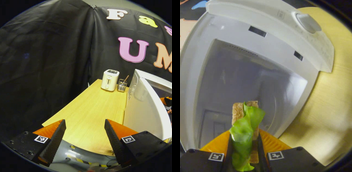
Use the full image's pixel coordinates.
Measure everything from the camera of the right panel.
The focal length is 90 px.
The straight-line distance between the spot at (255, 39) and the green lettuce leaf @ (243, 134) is 13.8 cm.
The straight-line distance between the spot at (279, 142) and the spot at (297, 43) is 15.5 cm.
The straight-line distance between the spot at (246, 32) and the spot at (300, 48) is 8.7 cm.
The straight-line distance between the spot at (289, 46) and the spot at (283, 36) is 2.4 cm.
